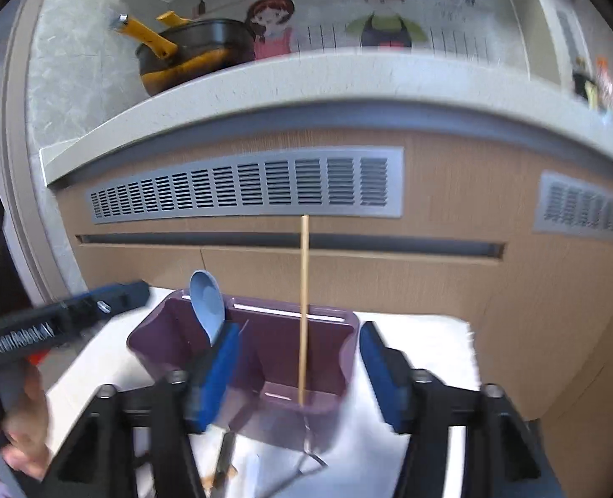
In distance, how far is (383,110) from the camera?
24.0 cm

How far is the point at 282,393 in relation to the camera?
0.785ft

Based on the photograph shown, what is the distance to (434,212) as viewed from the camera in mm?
273

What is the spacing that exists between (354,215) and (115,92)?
0.868m

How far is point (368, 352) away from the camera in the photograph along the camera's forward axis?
4.25 inches

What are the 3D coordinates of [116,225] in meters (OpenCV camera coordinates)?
(-0.370, -0.051, 0.404)

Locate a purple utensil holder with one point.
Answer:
(275, 347)

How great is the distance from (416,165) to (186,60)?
0.501 m

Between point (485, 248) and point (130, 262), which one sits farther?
point (130, 262)

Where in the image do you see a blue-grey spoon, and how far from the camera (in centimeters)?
(209, 309), 21.6 centimeters

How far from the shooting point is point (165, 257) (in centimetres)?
40.5

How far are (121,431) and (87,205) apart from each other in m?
0.573

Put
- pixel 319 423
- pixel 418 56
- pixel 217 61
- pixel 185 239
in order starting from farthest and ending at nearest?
pixel 217 61 → pixel 185 239 → pixel 418 56 → pixel 319 423

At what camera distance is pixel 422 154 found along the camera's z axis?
250 mm

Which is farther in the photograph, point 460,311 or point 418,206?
point 460,311

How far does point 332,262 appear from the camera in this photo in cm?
33.3

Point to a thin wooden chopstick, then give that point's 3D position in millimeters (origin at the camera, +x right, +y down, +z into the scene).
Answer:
(304, 309), at (-1, 46, 194)

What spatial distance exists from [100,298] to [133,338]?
95mm

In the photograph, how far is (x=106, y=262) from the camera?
0.466 meters

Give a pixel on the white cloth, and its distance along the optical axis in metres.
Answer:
(417, 343), 0.281 metres

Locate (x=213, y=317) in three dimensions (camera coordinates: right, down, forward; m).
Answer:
(-0.083, 0.061, 0.216)
